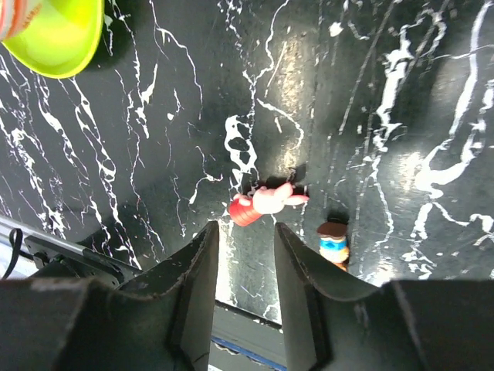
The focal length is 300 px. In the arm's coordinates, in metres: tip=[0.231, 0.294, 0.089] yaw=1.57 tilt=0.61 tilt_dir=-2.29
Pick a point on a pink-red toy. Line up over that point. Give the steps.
Pink-red toy: pixel (248, 209)
Where the gripper would land: (299, 170)
Error right in the picture: about -0.031 m
Error up in the picture: about -0.030 m
Picture right, in the arm's axes = (cos(yaw), sin(yaw)) = (cos(1.57), sin(1.57)) = (0.001, 1.000)
Picture up, in the arm's axes = (-sin(yaw), cos(yaw)) = (-1.000, 0.001)
Move = error right * picture right + error up * picture up = -0.031 * (0.001, 1.000) + (-0.030) * (-1.000, 0.001) = (0.030, -0.031) m
Target = tip + move = (0.231, 0.294) + (0.030, -0.031) = (0.261, 0.263) m
Length of the move = sqrt(0.030^2 + (-0.031)^2) = 0.043 m
Lined up before moving (within 0.02 m)? 0.043 >= 0.02, so no
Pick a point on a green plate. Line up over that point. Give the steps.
Green plate: pixel (57, 45)
Where the gripper would land: (299, 170)
Error right in the picture: about -0.212 m
Error up in the picture: about 0.077 m
Picture right, in the arm's axes = (cos(yaw), sin(yaw)) = (cos(1.57), sin(1.57)) = (0.001, 1.000)
Picture up, in the arm's axes = (-sin(yaw), cos(yaw)) = (-1.000, 0.001)
Move = error right * picture right + error up * picture up = -0.212 * (0.001, 1.000) + 0.077 * (-1.000, 0.001) = (-0.077, -0.212) m
Target = tip + move = (0.231, 0.294) + (-0.077, -0.212) = (0.154, 0.082) m
Length of the move = sqrt((-0.077)^2 + (-0.212)^2) = 0.226 m
Lined up before moving (within 0.02 m)? 0.226 >= 0.02, so no
